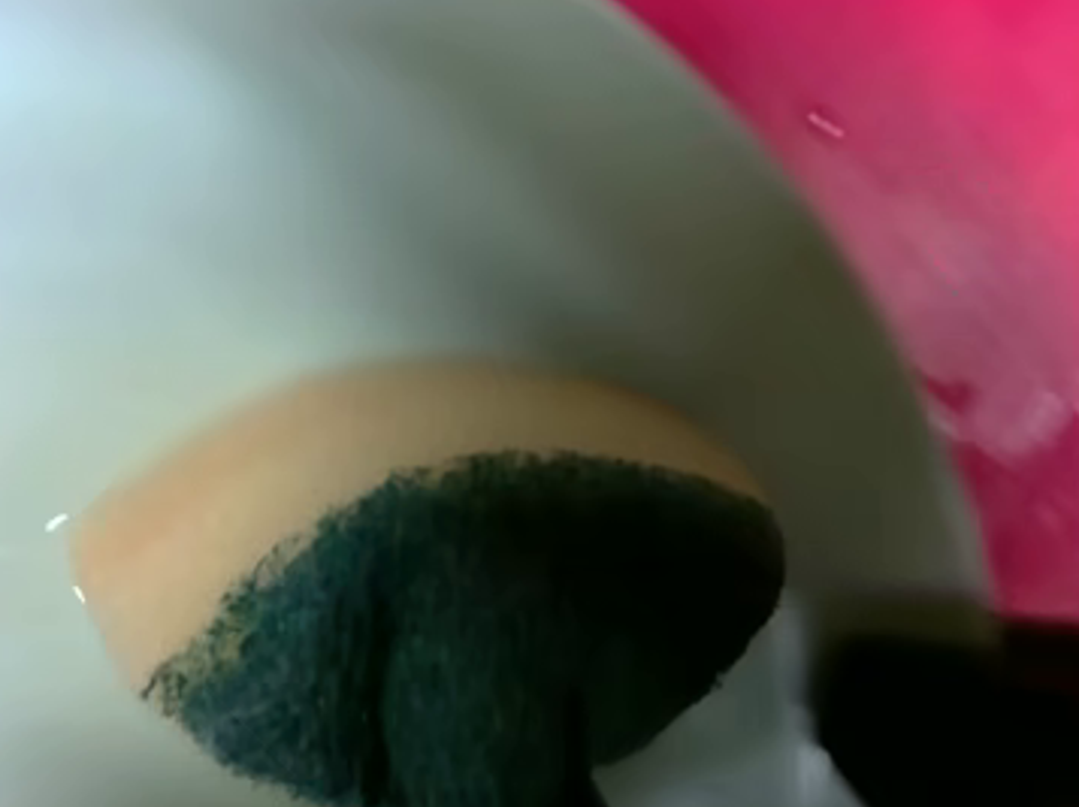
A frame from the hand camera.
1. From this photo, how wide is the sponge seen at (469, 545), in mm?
My estimate is 50 millimeters.
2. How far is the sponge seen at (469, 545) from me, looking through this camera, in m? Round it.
Estimated at 0.08 meters.
